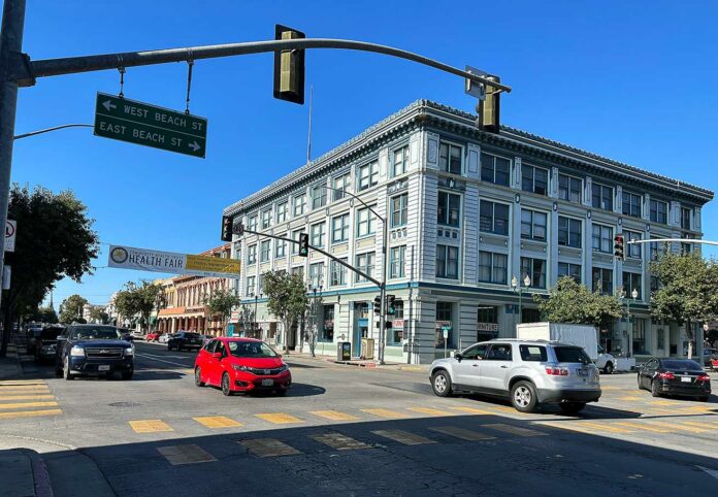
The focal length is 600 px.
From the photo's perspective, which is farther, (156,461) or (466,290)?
(466,290)

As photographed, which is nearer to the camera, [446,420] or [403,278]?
[446,420]

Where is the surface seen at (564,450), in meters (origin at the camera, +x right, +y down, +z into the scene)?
(3.32, 3.26, 9.68)

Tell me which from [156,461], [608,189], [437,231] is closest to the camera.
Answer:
[156,461]

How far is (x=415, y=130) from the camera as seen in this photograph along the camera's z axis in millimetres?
40344

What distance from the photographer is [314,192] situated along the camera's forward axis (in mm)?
54906

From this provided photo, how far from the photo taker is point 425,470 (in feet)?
25.8

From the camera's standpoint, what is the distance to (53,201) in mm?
29172

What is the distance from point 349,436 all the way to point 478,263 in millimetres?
33065

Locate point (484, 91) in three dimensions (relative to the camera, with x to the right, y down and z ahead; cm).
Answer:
(257, -323, 1229)

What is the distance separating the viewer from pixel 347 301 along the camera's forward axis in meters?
47.1

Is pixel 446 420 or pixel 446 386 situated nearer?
pixel 446 420

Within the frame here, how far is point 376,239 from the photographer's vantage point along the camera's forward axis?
44375mm

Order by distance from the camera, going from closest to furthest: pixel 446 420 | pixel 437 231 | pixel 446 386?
pixel 446 420 < pixel 446 386 < pixel 437 231

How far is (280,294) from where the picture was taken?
4862cm

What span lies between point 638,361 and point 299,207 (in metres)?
33.0

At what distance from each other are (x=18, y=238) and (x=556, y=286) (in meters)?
34.6

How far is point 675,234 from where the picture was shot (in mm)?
55031

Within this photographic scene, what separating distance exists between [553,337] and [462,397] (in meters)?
16.0

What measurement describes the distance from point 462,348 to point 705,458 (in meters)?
31.1

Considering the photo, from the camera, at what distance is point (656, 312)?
50688mm

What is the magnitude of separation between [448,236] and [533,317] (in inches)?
410

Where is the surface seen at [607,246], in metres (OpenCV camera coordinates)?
(20.84, -0.13, 50.34)
